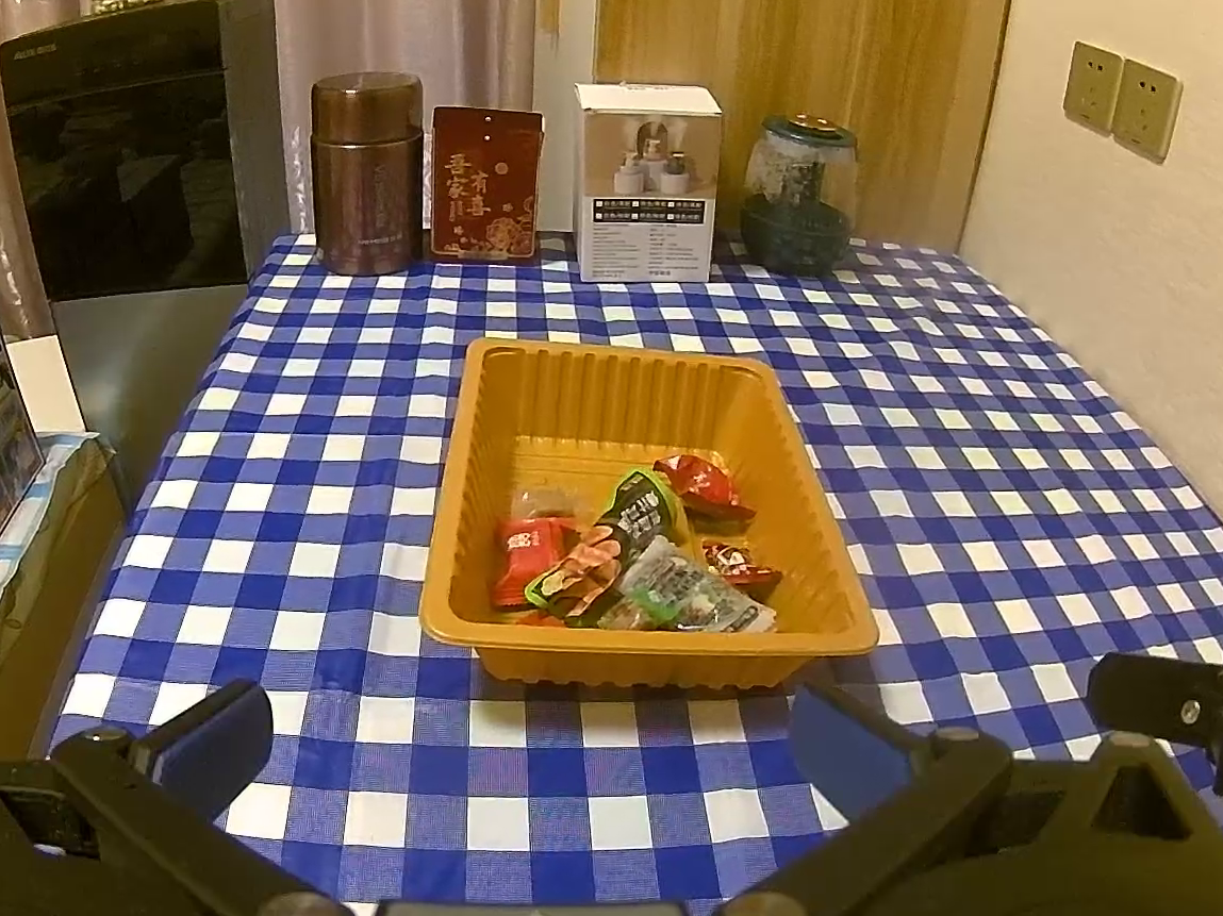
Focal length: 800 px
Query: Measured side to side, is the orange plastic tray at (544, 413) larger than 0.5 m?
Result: no
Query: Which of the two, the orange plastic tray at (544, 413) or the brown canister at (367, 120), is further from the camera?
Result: the brown canister
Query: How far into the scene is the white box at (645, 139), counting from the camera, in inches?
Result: 26.8 in
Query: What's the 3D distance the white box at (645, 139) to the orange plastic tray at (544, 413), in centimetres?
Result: 31.5 cm
